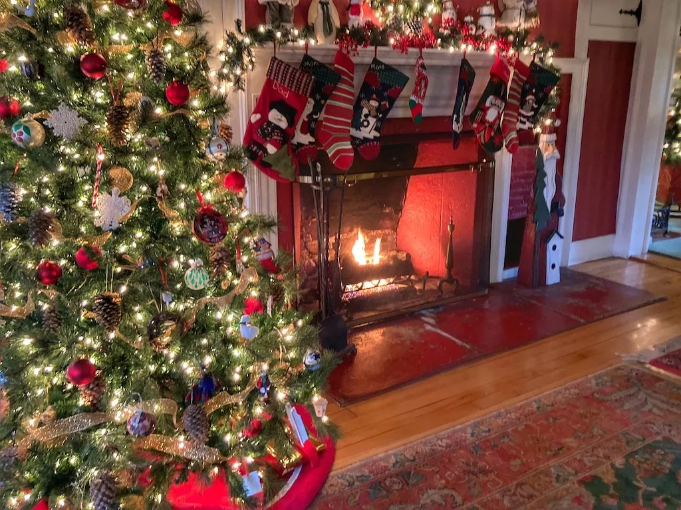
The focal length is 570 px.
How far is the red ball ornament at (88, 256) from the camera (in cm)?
138.7
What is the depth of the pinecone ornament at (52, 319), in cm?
139.5
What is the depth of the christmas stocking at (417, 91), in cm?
265.6
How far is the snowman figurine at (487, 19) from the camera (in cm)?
288.7
